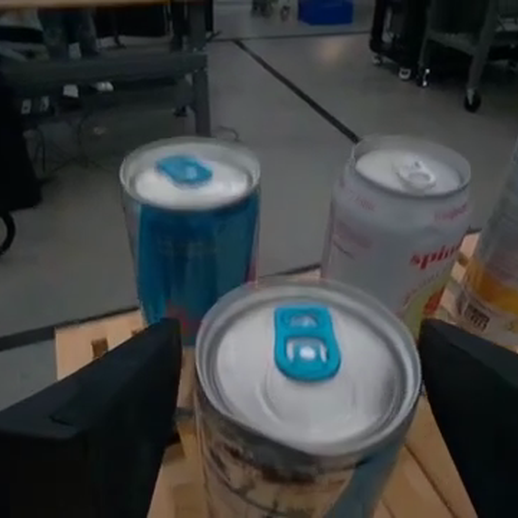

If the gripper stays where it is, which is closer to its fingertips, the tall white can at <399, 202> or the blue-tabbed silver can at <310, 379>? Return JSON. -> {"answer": "blue-tabbed silver can"}
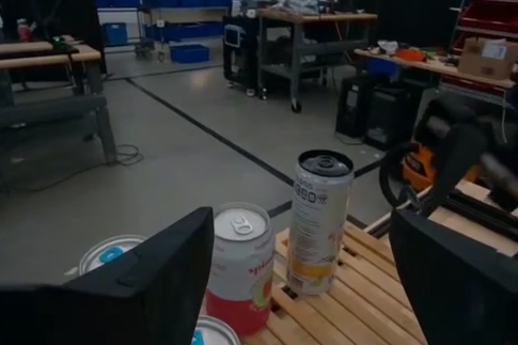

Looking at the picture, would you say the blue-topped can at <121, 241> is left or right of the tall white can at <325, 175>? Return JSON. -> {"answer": "left"}
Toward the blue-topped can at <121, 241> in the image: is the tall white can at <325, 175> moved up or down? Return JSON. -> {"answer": "down"}
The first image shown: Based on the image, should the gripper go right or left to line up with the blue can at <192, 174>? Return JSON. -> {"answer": "left"}
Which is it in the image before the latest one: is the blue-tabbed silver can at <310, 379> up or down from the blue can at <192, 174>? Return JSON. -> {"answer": "down"}
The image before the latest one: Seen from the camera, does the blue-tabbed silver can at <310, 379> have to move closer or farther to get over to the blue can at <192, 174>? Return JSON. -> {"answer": "farther"}
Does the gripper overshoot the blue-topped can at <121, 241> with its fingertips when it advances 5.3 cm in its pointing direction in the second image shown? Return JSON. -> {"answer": false}
